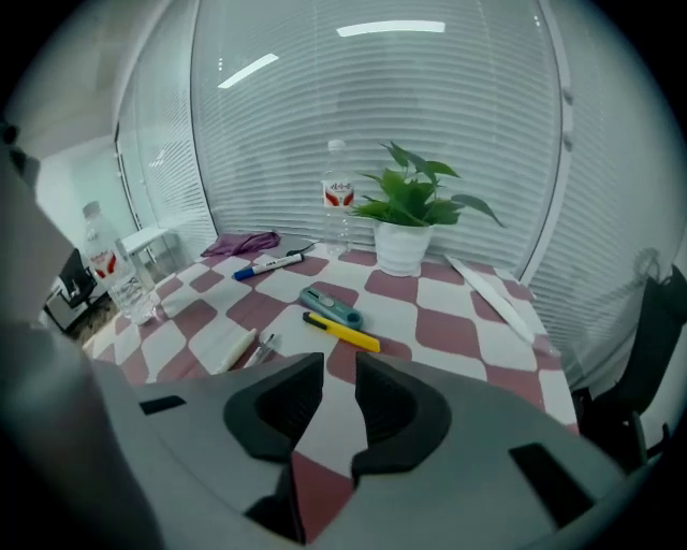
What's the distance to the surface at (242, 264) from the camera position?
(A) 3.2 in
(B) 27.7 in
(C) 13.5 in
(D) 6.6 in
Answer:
C
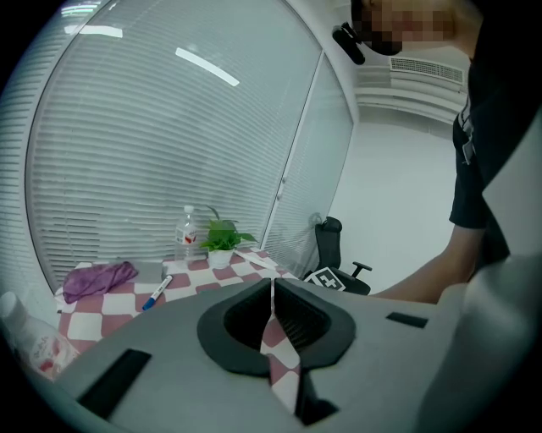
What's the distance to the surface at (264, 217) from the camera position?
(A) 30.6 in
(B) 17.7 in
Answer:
A
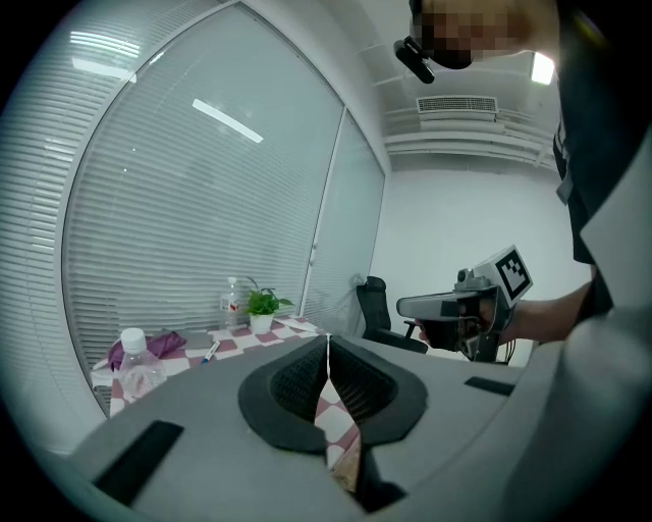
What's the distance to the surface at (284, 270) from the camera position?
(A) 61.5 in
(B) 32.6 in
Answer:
B
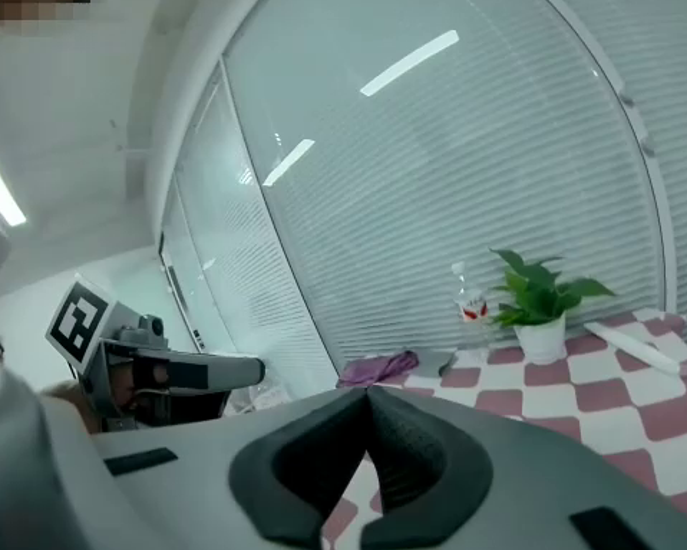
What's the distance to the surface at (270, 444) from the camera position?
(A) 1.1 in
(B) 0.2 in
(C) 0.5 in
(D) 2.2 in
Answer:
D
